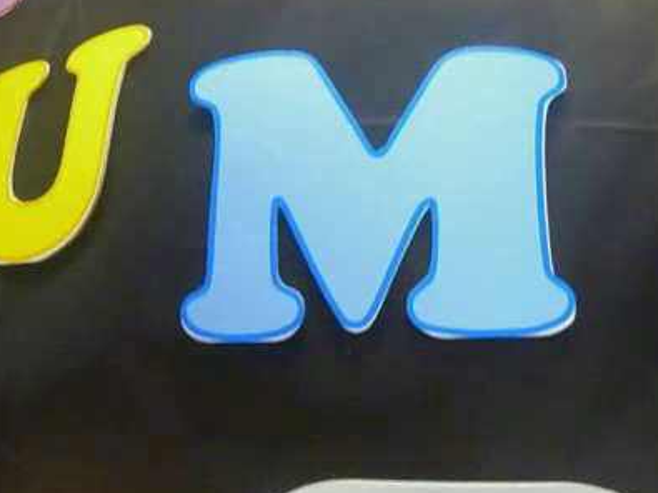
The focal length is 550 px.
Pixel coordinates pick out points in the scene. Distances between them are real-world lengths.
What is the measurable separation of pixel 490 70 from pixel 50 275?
0.486m

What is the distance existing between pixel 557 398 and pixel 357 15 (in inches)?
17.59

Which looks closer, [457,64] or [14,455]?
[457,64]

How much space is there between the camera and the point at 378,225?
0.430 meters

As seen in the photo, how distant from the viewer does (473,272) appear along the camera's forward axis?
1.364 feet

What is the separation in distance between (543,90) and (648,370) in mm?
303

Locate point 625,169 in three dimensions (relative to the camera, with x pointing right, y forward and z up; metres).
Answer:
(0.252, 0.410, 0.087)

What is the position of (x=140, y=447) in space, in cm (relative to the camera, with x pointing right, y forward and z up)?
(-21.0, 50.2, -22.6)

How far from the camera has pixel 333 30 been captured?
1.553ft

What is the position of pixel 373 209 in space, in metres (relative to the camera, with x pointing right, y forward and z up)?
(0.036, 0.431, 0.035)

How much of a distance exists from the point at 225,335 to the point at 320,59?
294 millimetres

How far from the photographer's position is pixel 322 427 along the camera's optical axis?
45.4 cm

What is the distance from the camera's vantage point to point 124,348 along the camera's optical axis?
1.633 feet

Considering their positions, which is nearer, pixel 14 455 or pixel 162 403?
pixel 162 403

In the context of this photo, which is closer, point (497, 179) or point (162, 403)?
point (497, 179)

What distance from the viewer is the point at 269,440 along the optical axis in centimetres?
46.7

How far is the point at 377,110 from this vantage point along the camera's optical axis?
44.9 cm

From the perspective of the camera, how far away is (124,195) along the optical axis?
0.499 m

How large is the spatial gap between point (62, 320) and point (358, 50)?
42.0 centimetres

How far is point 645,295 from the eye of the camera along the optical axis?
404mm

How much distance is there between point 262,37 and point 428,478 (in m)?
0.503
